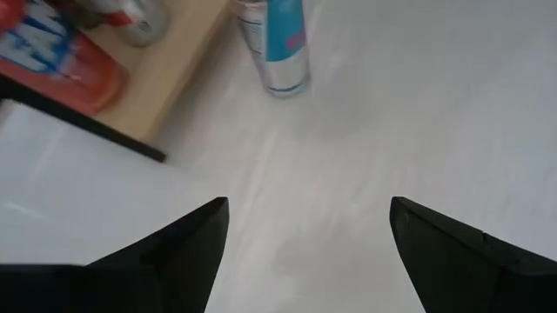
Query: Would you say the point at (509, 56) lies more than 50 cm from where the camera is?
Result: Nope.
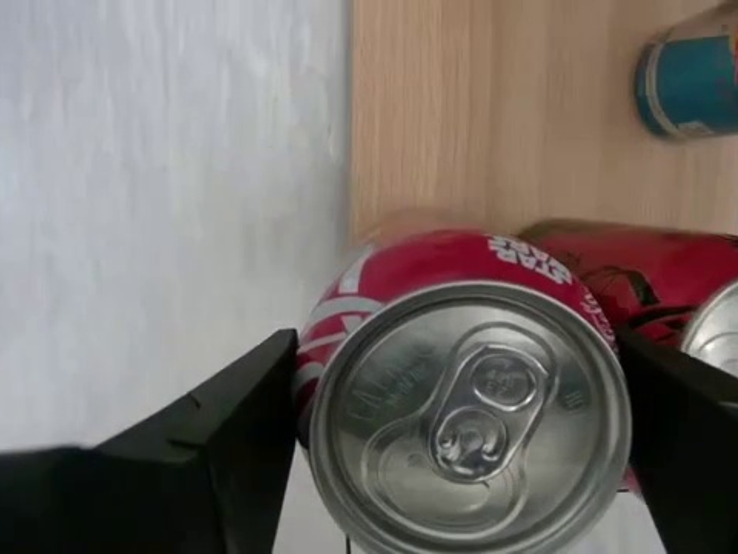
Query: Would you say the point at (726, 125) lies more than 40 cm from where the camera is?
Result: Nope.
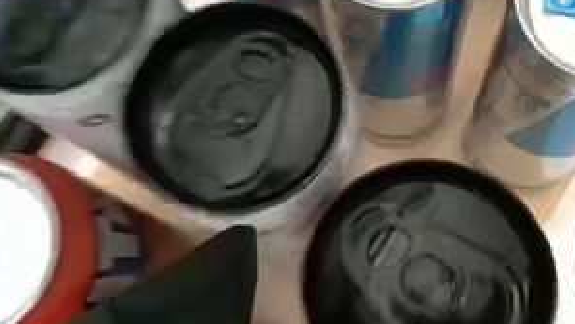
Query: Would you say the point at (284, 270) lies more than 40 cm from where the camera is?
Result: Nope.
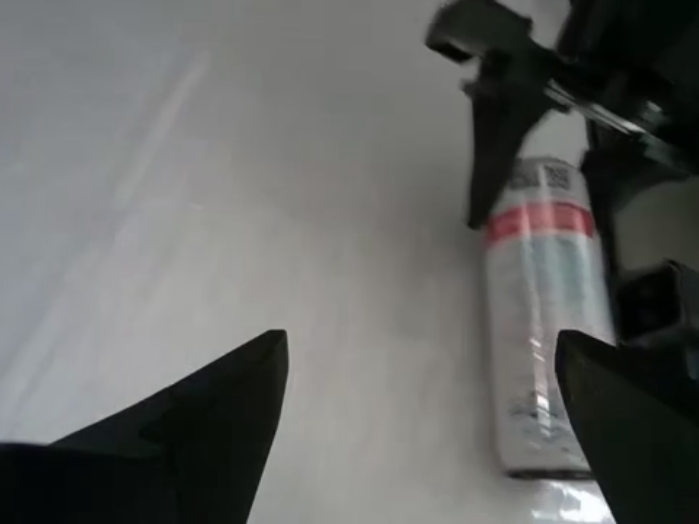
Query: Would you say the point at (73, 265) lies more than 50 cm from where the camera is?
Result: Nope.
